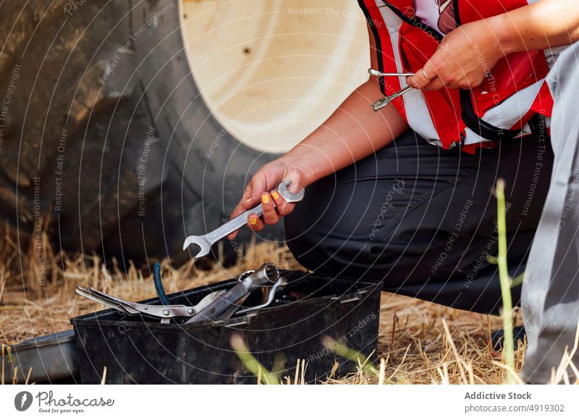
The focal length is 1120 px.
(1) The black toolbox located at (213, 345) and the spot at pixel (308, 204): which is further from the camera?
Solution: spot at pixel (308, 204)
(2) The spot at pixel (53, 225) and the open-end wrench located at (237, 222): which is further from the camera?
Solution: spot at pixel (53, 225)
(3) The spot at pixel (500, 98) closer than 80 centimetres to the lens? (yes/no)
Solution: no
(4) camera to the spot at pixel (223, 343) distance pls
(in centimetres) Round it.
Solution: 150
